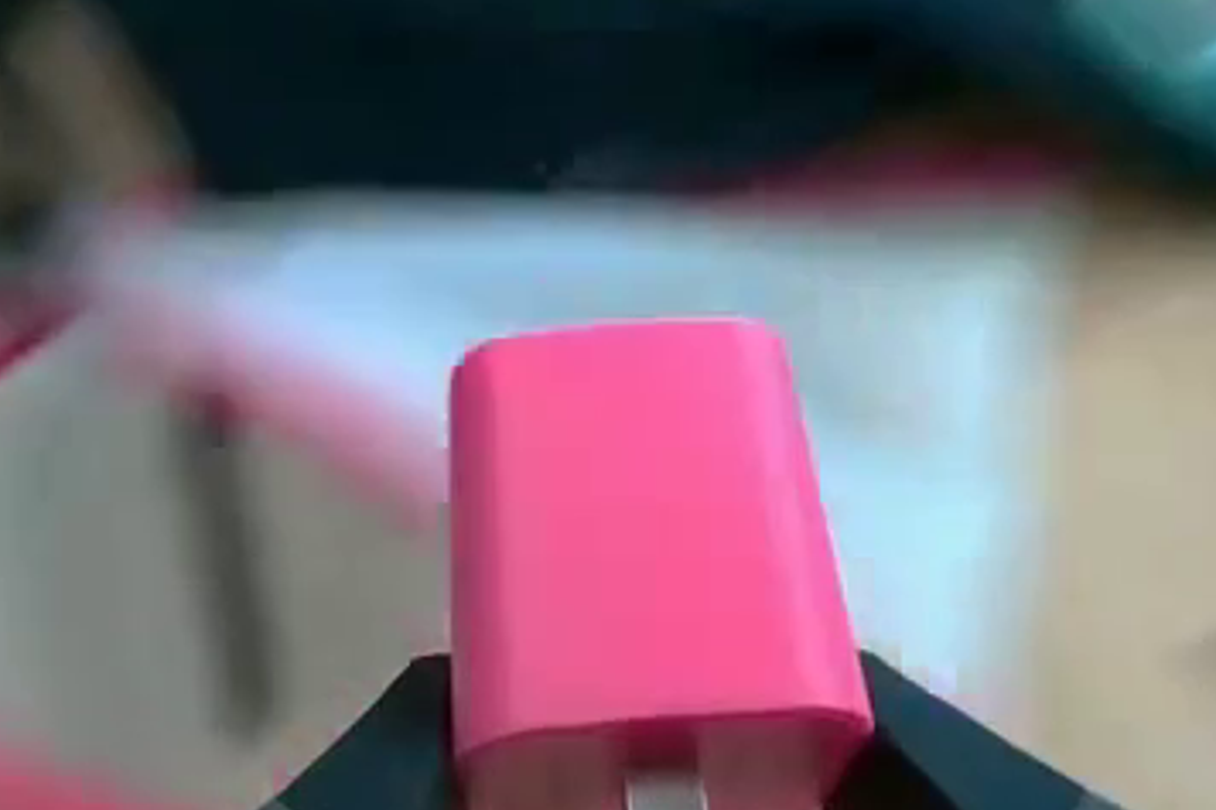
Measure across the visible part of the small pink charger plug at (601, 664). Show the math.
Actual size ≈ 3.1 cm
Edge pixels: (454, 667), (850, 659)
Apparent size = √((850 - 454)² + (667 - 659)²) = 396 px
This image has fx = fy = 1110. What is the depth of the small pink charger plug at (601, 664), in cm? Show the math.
Distance = focal length × actual size / apparent size = 1110 × 3.1 / 396 = 8.7 cm
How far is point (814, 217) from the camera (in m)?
0.332
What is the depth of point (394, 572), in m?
0.307
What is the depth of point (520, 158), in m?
0.332
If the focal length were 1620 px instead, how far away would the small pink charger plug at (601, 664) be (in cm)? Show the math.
Distance = focal length × actual size / apparent size = 1620 × 3.1 / 396 = 12.7 cm
